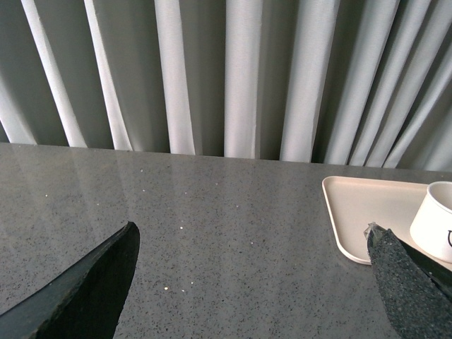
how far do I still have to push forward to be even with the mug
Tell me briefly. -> That'd be 214 millimetres.
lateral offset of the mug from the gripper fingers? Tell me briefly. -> For the mug: 272 millimetres to the right.
